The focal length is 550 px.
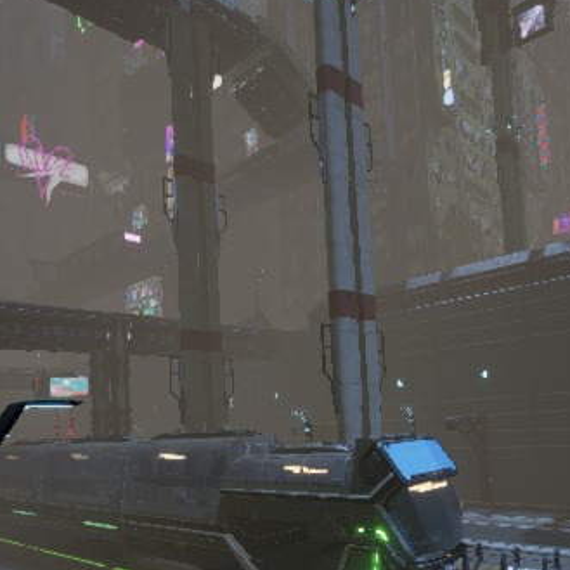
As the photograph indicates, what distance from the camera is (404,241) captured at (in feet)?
164

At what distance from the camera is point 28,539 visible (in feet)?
96.8

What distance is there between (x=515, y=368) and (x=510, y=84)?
62.8 ft

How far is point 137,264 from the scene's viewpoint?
2567 inches

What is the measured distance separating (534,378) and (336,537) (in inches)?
735

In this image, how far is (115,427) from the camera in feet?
110

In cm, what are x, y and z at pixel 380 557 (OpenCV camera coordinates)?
(240, 694, 1305)

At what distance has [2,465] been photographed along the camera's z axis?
112 feet

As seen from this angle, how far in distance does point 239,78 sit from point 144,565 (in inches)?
1290

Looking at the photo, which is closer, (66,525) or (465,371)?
(66,525)

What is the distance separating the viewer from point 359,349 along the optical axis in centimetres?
2192

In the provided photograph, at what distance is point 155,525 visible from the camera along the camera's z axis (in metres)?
20.2

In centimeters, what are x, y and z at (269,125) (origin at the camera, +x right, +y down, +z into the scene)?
(-61, -1085, 4250)

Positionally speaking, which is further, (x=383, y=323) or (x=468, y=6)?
(x=468, y=6)

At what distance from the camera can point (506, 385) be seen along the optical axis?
28963mm

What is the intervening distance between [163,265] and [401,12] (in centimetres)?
3460

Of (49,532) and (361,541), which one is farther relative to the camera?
(49,532)

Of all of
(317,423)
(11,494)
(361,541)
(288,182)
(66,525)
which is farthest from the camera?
(288,182)

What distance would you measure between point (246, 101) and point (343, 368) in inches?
1035

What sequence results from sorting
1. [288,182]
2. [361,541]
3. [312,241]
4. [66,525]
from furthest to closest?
[312,241]
[288,182]
[66,525]
[361,541]

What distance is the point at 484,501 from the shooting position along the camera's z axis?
91.5ft

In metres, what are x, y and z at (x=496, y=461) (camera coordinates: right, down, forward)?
(11.93, 9.94, 28.66)

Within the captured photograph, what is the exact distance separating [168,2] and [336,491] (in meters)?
31.2
